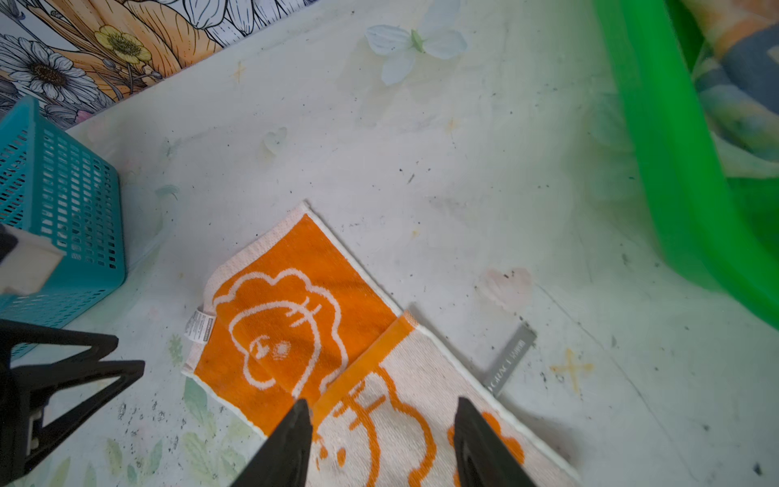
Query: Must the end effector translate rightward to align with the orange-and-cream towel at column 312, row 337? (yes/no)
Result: No.
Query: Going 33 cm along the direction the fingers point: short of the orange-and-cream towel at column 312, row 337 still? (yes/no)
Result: No.
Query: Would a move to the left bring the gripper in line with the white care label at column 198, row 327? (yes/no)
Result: Yes.
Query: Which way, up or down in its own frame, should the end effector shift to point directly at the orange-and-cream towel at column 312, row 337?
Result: Down.
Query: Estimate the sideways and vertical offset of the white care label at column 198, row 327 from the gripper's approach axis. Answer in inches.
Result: Left: 8.1 in; down: 4.7 in.
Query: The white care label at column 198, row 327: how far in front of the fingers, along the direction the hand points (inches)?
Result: 7.3 in.
